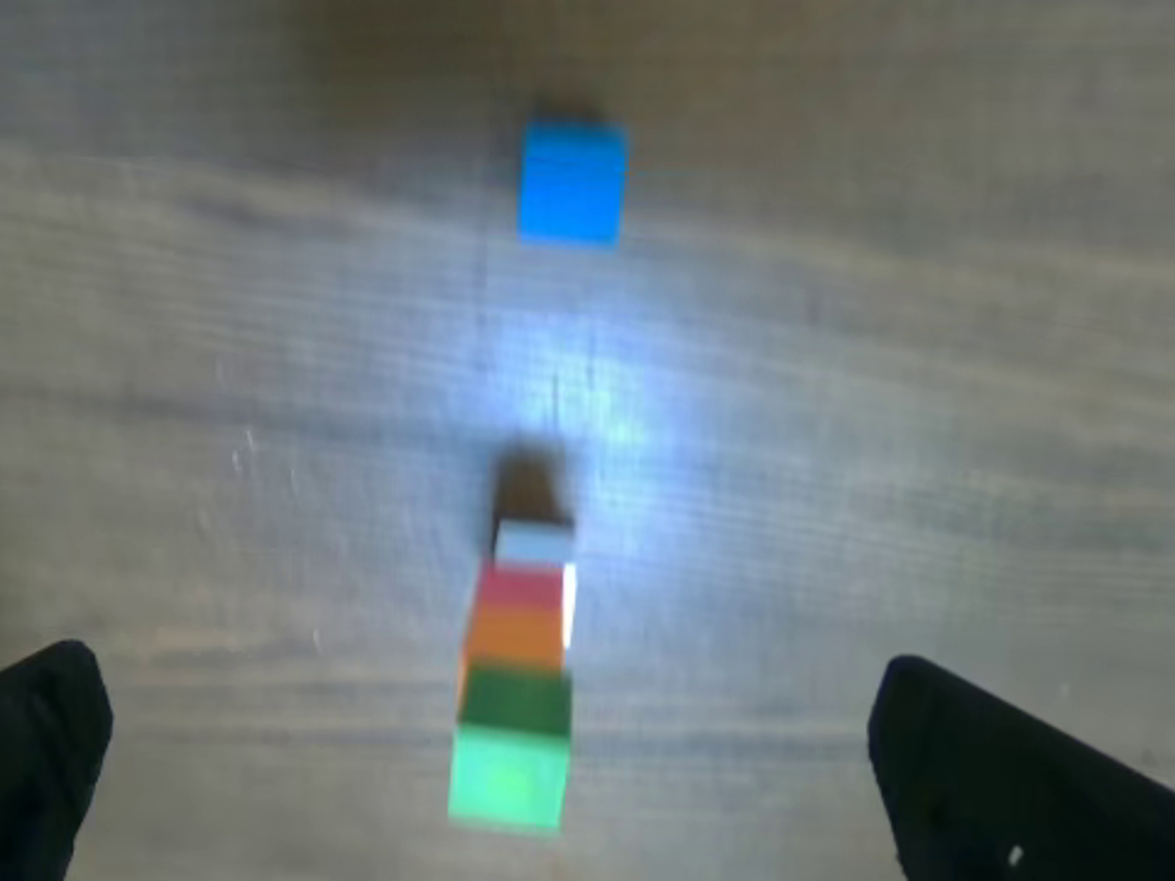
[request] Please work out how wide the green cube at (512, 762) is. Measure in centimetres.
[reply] To fit around the green cube at (512, 762), the fingers should spread 2.6 cm.
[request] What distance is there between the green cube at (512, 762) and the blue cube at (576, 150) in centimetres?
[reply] Straight-line distance, the green cube at (512, 762) to the blue cube at (576, 150): 14.9 cm.
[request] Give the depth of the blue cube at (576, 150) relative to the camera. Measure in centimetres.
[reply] The distance between the lens and the blue cube at (576, 150) is 20.2 cm.
